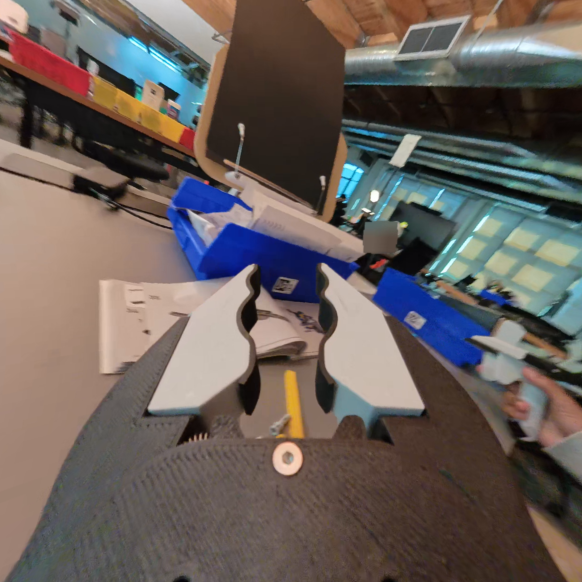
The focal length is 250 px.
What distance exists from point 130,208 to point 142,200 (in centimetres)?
7.6

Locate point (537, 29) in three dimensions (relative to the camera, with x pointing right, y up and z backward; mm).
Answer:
(1996, 2124, -1999)

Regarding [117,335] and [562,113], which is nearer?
[117,335]

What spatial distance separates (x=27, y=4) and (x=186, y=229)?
554.7cm

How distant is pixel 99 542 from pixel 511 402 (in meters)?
0.537

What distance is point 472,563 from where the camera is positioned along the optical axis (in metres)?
0.039

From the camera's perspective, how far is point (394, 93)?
4.487 metres

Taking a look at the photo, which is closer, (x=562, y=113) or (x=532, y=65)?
(x=532, y=65)

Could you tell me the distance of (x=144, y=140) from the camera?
1.544 metres

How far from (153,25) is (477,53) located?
230.10 inches

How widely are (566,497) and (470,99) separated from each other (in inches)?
190.89

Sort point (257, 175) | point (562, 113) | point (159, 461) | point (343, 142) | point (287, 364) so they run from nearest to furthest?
point (159, 461) < point (287, 364) < point (257, 175) < point (343, 142) < point (562, 113)

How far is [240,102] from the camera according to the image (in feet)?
1.486

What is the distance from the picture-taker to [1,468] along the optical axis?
11.9cm

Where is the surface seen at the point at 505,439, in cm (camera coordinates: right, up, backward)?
(32.4, -22.4, -37.8)

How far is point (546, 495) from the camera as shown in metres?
1.592

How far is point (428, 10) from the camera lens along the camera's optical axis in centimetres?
307.5

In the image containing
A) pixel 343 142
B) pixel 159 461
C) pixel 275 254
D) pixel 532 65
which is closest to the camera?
pixel 159 461

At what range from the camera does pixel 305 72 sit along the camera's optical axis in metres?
0.540

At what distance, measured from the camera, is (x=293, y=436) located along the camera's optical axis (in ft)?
0.661

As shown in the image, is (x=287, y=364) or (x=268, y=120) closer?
(x=287, y=364)

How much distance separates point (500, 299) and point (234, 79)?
269.6 cm

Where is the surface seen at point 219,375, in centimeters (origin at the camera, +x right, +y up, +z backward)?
(-2.0, -2.4, -7.1)
